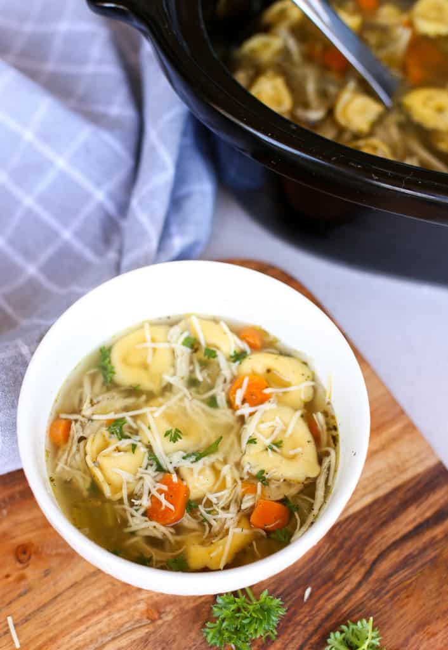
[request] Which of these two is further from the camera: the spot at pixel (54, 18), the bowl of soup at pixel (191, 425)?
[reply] I think the spot at pixel (54, 18).
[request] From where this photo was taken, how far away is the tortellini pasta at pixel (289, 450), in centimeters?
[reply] Roughly 47.1 cm.
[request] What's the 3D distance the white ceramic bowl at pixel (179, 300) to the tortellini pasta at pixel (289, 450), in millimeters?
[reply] approx 88 mm
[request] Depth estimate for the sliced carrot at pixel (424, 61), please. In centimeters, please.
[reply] About 62.4 cm.
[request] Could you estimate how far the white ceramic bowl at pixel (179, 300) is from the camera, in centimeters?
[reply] About 50.3 cm.
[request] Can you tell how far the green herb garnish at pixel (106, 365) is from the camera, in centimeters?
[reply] It's 49.7 cm away.
